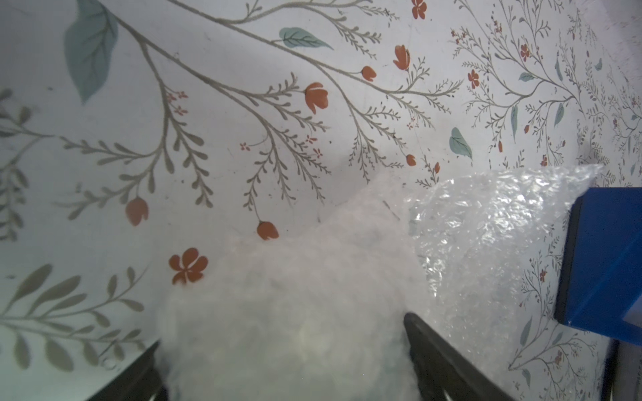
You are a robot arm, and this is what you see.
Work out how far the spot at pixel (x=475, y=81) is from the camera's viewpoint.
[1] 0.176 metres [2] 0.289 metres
[1]
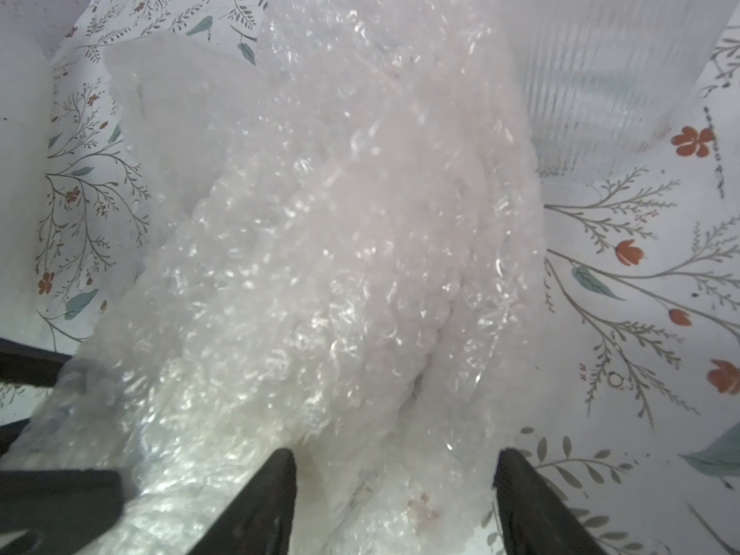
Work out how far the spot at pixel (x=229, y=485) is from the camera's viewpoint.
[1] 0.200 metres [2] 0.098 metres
[2]
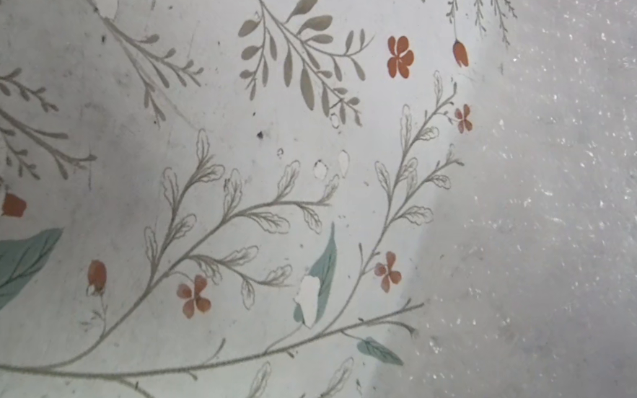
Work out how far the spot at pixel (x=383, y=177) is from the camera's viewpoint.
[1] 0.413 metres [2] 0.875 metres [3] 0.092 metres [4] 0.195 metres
[4]
